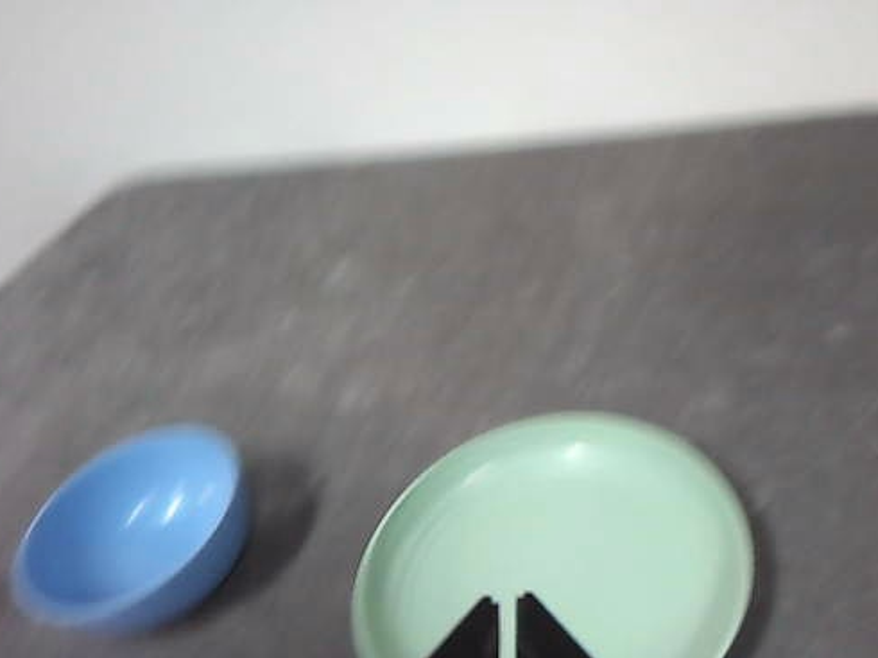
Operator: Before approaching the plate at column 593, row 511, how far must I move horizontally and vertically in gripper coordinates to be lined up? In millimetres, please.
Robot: right 49mm, down 130mm
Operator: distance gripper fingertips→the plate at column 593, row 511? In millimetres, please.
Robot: 322mm
